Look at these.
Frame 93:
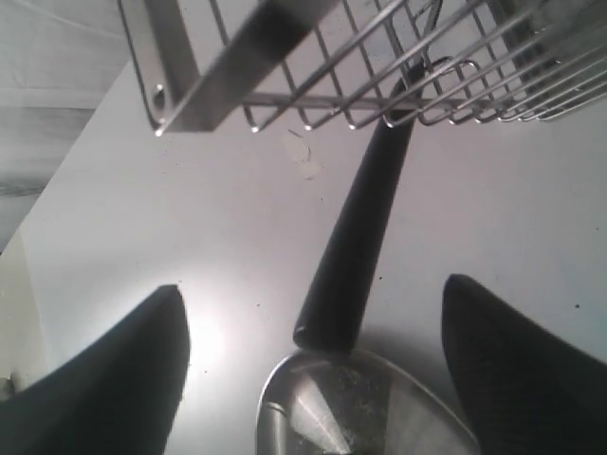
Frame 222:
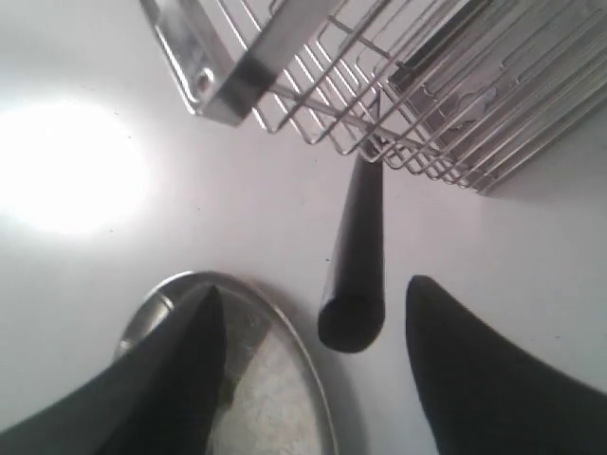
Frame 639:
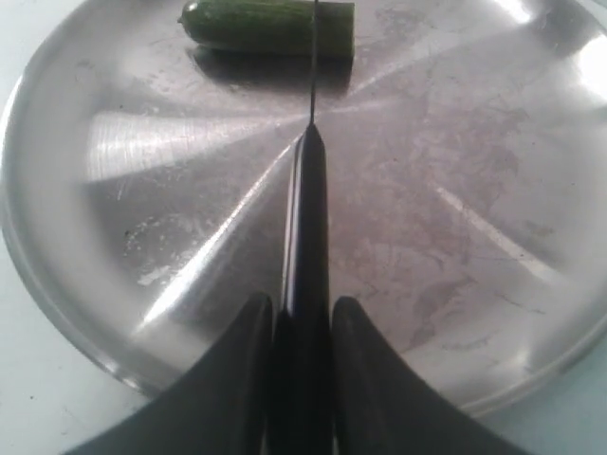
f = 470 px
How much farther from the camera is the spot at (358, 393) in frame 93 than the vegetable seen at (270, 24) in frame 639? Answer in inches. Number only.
5

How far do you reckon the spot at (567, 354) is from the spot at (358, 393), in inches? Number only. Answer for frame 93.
11

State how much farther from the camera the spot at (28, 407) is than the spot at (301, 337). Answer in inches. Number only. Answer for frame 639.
2

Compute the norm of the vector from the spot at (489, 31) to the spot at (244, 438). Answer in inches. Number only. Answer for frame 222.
13

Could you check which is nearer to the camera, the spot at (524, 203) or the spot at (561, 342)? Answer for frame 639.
spot at (561, 342)

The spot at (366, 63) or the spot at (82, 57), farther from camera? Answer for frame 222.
spot at (82, 57)

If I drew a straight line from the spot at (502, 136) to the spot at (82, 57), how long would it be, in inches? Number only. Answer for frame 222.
21

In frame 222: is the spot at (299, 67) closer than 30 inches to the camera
yes

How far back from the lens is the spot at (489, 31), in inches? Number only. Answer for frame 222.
12

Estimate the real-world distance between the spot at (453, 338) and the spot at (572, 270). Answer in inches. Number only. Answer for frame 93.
6

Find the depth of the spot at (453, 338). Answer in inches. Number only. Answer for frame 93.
4

